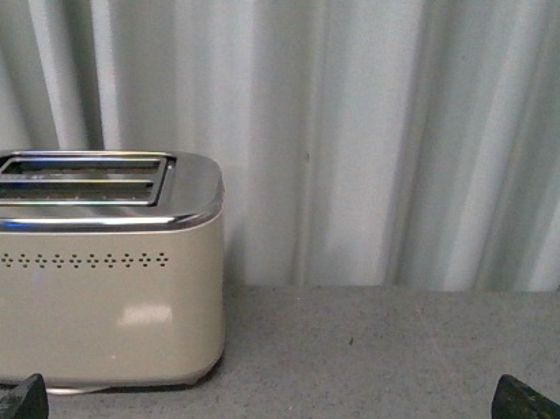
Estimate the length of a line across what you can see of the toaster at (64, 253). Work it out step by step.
Physical span ≈ 22.2 cm
Edge pixels: (64, 151), (64, 388)
Span in the image = 388 - 151 = 237 px
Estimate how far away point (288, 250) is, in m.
0.691
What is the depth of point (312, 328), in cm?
59.2
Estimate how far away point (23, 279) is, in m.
0.432
